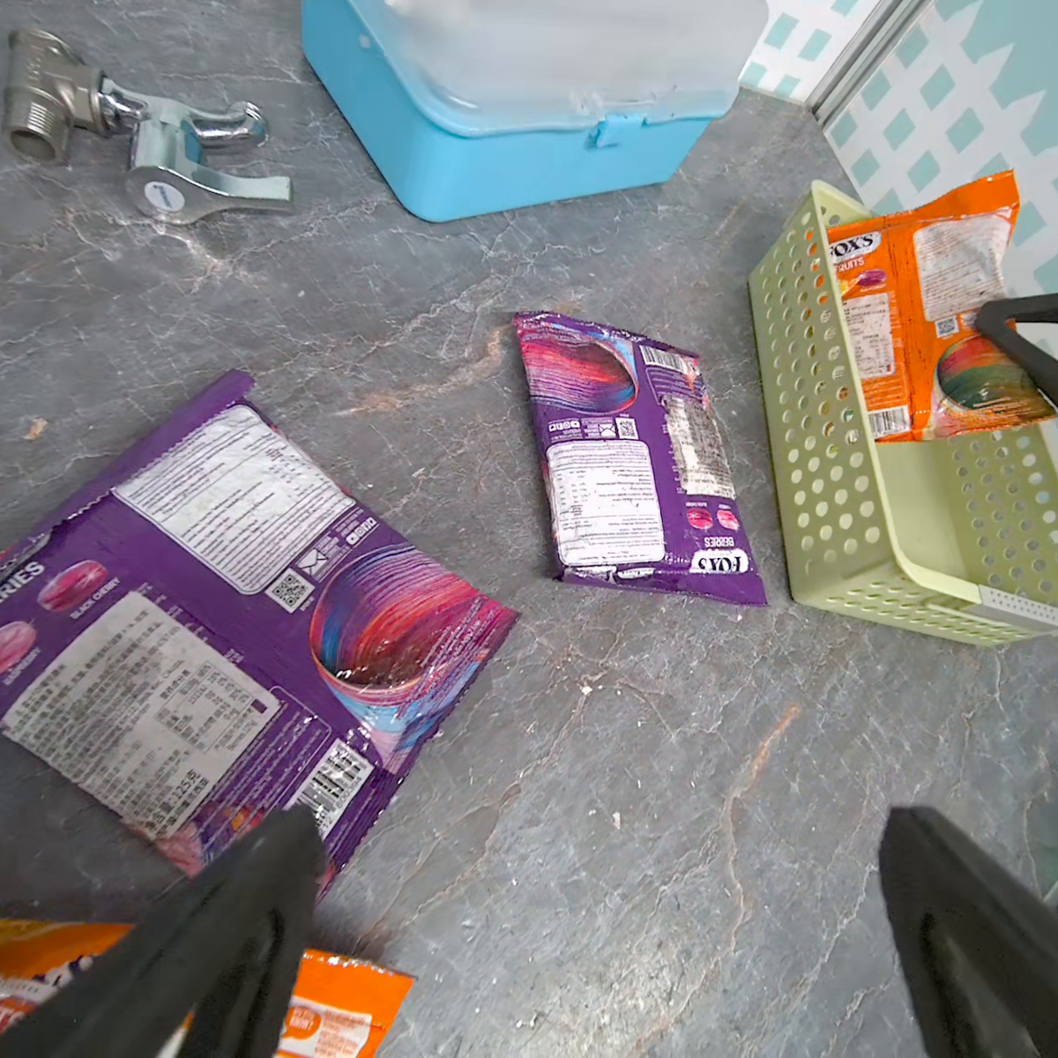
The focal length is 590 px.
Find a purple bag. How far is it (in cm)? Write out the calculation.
Position in the image: (195, 605)
Endpoints: (55, 518), (409, 769)
Size in pixels = sqrt((409 - 55)^2 + (769 - 518)^2) = 434 px
True size ≈ 14.4 cm
Distance from the camera = focal length * true size / size in pixels = 590 * 14.4 / 434 = 19.6 cm
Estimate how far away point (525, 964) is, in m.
0.23
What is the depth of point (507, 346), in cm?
34.7
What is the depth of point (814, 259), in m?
0.41
